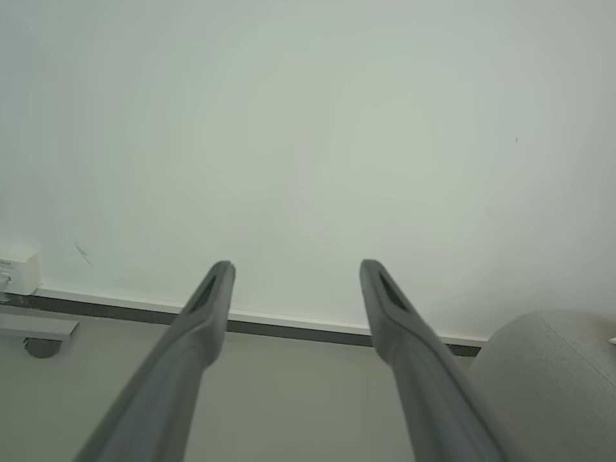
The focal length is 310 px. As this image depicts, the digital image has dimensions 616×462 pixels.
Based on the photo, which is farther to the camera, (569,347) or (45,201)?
(45,201)

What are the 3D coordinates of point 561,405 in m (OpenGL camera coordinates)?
(0.387, -0.266, -0.468)

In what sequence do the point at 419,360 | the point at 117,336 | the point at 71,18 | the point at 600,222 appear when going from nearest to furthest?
the point at 419,360
the point at 71,18
the point at 117,336
the point at 600,222

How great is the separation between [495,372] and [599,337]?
176 mm

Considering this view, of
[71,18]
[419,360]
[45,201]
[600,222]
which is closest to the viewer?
[419,360]

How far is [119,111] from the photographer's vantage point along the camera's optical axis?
0.55 m

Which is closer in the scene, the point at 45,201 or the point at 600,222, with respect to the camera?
the point at 45,201

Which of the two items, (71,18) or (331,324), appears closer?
(71,18)

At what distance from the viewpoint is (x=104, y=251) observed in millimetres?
657

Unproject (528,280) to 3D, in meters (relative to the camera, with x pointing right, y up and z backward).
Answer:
(0.577, -0.131, -0.833)

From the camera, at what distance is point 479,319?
2.870 feet

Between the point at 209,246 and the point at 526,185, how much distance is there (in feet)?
2.36

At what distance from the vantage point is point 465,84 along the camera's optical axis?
61.1 cm

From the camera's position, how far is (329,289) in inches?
30.43

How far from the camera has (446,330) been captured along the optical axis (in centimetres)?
87.5

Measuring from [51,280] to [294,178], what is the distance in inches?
23.92

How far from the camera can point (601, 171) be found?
0.72 m

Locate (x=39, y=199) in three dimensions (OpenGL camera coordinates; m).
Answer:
(-0.548, 0.066, -0.594)

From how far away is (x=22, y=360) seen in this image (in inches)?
22.23

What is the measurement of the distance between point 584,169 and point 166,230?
93.2 centimetres

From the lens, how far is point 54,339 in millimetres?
565

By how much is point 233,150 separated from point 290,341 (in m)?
0.51

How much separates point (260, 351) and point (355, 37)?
697 millimetres
